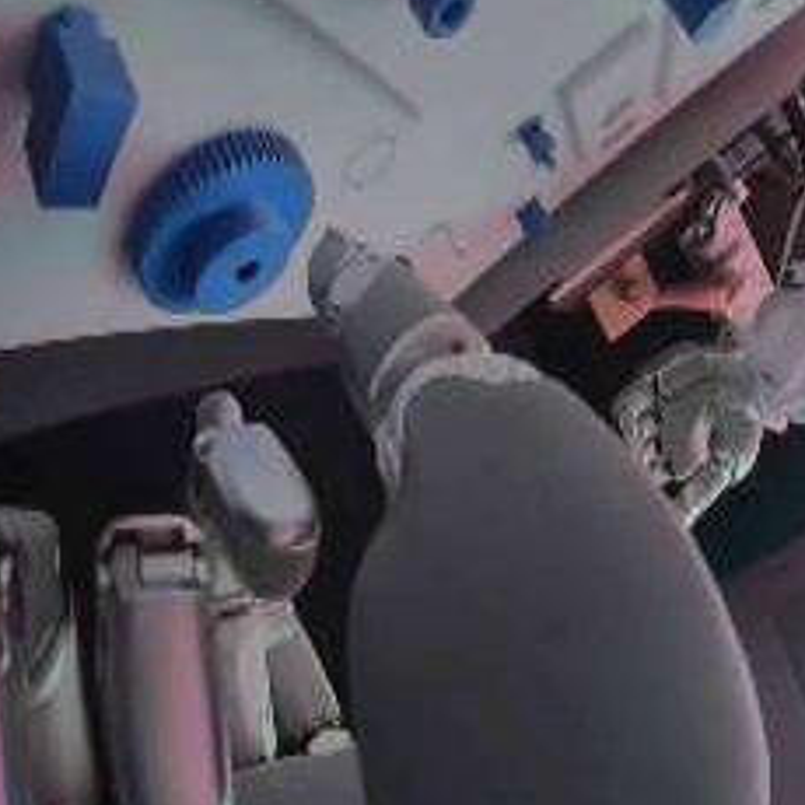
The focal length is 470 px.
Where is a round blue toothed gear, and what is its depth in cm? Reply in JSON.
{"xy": [225, 222], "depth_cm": 12.0}
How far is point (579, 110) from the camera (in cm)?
19.6
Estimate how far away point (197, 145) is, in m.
0.11
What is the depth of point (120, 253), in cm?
13.0
